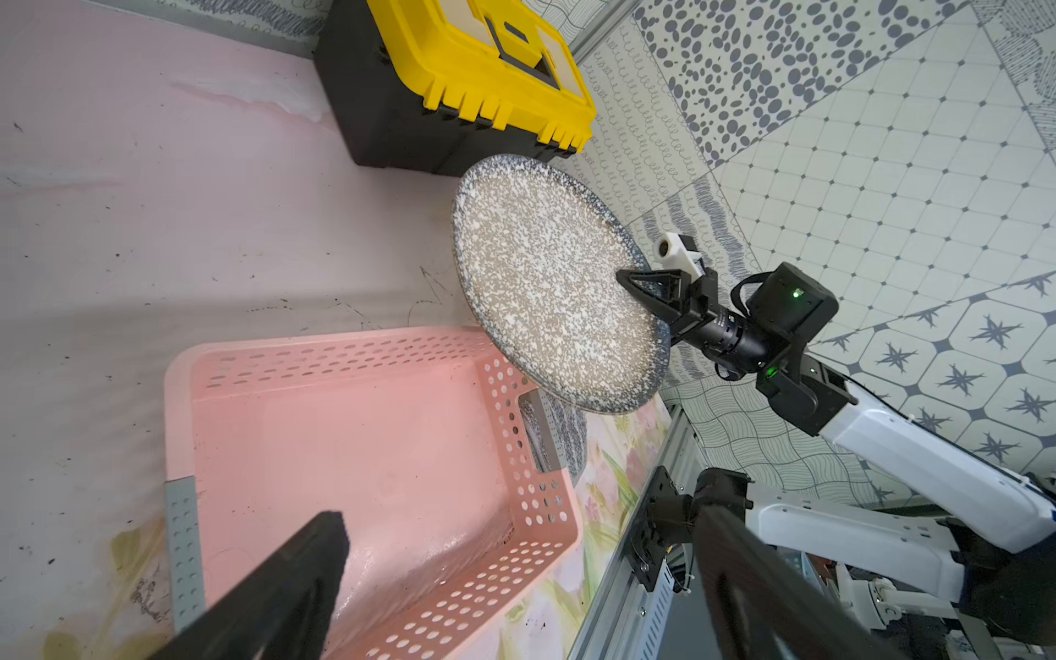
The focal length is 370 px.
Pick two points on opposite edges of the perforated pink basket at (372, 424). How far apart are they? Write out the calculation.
Physical size ≈ 30.1 cm
Edges: (168, 510), (570, 484)
Size in pixels = √((570 - 168)² + (510 - 484)²) = 403 px
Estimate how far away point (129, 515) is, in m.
0.220
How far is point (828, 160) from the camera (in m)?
0.601
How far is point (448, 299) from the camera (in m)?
0.456
